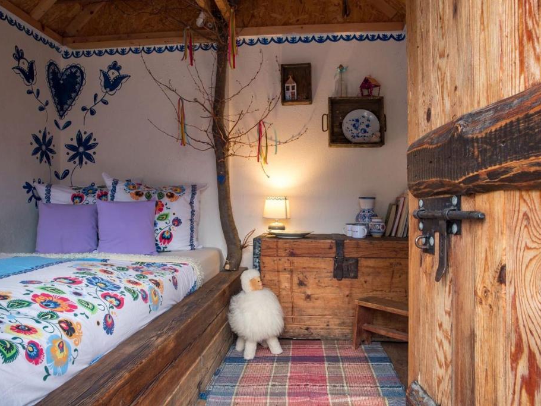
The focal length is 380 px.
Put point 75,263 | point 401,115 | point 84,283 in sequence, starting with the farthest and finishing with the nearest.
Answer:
point 401,115 → point 75,263 → point 84,283

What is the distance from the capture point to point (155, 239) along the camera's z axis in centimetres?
277

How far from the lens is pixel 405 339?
230 centimetres

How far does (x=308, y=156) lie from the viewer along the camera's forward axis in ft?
10.3

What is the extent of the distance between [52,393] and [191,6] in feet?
9.98

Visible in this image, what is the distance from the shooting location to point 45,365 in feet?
3.54

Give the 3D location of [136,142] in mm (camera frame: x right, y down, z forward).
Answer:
(-1164, -525, 3290)

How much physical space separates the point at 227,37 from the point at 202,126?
2.40 ft

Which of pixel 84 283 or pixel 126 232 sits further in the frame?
pixel 126 232

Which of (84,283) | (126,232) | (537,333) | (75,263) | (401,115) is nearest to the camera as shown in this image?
(537,333)

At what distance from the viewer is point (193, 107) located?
10.5 ft

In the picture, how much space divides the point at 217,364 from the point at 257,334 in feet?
0.96

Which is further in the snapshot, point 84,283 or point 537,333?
point 84,283

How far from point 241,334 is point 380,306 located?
900 millimetres

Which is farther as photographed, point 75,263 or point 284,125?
point 284,125

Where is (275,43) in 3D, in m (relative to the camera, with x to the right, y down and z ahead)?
(0.04, -1.33, 3.16)

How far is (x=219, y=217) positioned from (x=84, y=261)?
1.25m

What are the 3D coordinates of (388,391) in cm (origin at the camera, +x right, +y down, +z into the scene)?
(62, 100, 201)

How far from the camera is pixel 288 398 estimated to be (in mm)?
1953

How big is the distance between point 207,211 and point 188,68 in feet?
4.02

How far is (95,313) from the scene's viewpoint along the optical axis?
1387 mm

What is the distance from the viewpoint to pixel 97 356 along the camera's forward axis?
134cm

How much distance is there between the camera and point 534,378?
622mm
